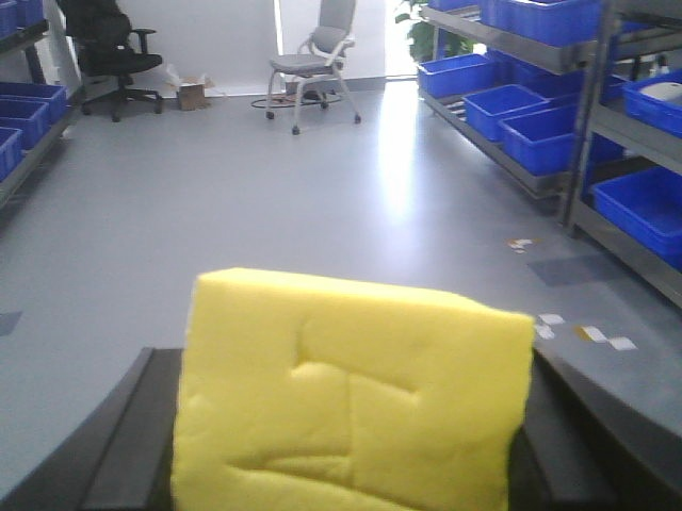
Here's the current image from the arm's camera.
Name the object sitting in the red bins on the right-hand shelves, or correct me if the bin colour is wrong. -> The bins are blue, not red.
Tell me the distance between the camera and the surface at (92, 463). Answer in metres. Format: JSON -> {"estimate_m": 0.08}
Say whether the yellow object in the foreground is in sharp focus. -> No, the yellow object in the foreground is blurry.
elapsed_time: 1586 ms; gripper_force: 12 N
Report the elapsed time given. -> The elapsed time is 1586 ms.
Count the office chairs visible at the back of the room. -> There are two office chairs at the back.
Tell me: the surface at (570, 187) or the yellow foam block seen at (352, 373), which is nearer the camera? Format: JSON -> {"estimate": "yellow foam block seen at (352, 373)"}
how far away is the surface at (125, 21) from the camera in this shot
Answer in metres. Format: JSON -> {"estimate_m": 3.90}
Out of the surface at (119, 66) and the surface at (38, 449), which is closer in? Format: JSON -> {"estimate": "surface at (38, 449)"}
